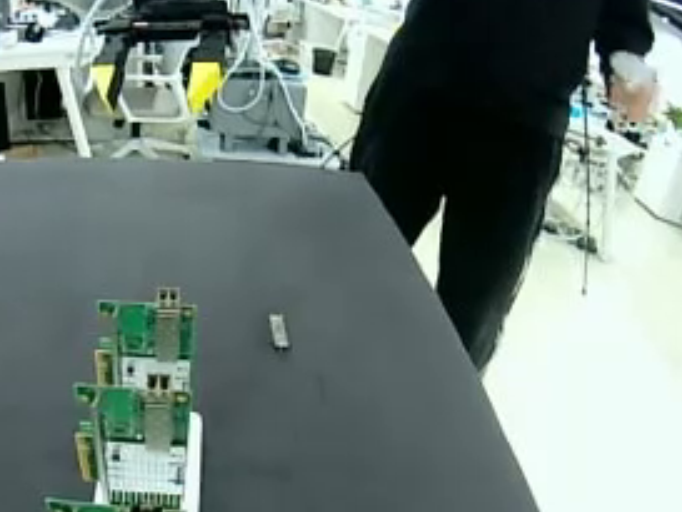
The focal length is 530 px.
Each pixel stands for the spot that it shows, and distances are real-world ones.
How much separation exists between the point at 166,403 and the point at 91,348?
25.8 cm

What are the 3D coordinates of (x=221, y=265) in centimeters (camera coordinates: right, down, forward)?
(-14.4, 1.1, 62.7)

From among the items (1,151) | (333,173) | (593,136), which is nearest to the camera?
(333,173)

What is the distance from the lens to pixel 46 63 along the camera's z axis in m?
1.81

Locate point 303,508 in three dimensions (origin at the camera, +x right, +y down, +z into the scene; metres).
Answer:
(-0.022, 0.191, 0.372)

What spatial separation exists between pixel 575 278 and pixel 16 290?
8.620ft

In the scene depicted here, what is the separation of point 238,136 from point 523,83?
6.547 ft

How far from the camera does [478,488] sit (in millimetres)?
424

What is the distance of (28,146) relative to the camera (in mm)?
2463

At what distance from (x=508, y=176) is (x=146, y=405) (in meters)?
0.90

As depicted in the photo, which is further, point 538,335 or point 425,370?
point 538,335

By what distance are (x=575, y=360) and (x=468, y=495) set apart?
1817 millimetres

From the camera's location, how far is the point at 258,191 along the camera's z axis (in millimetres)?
816

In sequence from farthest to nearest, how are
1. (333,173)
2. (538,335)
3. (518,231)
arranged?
1. (538,335)
2. (518,231)
3. (333,173)

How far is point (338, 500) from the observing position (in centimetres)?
38.5

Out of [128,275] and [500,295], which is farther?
[500,295]

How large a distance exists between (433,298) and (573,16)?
0.64 meters

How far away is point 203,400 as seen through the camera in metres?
0.44

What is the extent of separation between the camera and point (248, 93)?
8.389 ft

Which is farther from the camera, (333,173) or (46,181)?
(333,173)

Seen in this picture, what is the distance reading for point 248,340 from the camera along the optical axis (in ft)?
1.72

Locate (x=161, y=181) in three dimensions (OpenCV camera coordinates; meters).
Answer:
(-0.276, -0.124, 0.796)

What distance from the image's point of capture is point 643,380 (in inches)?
79.32
